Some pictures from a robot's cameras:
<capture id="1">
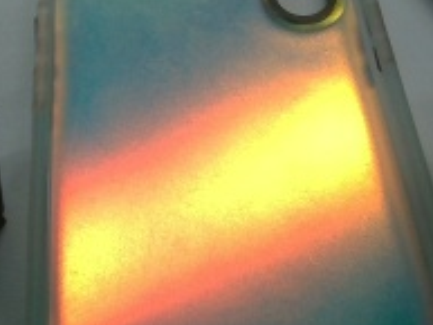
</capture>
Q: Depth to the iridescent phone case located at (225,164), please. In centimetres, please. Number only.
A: 10.2
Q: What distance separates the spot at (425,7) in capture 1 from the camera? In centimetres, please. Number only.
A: 12.0
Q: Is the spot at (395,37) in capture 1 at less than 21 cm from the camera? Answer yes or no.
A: Yes
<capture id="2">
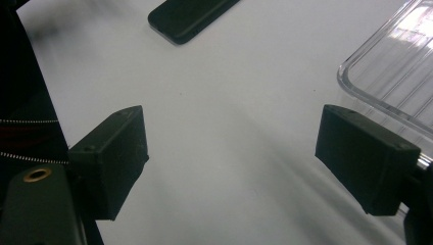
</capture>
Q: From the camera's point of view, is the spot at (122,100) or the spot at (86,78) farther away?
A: spot at (86,78)
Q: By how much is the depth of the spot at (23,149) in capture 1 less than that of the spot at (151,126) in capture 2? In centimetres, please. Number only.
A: 9.4
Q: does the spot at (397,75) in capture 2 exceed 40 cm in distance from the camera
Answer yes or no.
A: No
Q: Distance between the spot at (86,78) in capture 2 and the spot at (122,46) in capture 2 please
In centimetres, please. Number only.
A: 5.6
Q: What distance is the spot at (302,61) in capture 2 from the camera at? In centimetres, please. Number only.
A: 18.1
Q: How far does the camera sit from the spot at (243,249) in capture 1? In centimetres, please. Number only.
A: 9.6
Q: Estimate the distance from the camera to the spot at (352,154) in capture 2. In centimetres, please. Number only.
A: 8.0
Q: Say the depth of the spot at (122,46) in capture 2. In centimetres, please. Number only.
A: 26.9
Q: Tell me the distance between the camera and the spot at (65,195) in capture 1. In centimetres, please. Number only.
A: 9.7
